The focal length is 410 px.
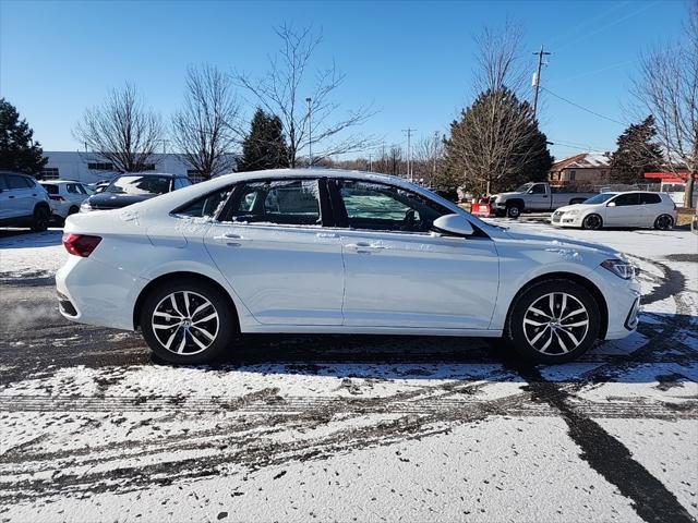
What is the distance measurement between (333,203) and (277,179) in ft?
1.78

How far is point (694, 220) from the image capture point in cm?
1217

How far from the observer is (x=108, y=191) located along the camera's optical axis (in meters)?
8.78

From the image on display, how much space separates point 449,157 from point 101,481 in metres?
32.4

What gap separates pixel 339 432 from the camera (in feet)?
8.46

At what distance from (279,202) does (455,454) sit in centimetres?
234

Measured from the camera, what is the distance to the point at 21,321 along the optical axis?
4.55 meters

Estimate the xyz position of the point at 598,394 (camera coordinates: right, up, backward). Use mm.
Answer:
(1859, -997, -3086)

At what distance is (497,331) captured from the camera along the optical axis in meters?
3.50

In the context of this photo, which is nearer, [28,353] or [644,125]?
[28,353]

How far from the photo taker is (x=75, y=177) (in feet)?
171

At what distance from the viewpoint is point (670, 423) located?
273 centimetres

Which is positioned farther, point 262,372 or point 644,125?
point 644,125

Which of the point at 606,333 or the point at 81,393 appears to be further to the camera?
the point at 606,333

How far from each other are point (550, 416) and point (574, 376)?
77 cm

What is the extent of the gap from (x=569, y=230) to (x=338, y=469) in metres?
16.0

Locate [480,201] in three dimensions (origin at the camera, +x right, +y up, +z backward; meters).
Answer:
(7.23, 3.33, -22.77)

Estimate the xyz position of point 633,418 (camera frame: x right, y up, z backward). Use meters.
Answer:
(1.91, -1.06, -2.77)

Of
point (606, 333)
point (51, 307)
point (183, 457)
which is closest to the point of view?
point (183, 457)

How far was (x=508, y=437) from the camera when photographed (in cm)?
255

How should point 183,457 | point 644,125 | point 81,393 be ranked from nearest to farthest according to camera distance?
1. point 183,457
2. point 81,393
3. point 644,125

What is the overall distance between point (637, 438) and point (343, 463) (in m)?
1.84

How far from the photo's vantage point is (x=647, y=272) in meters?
7.65
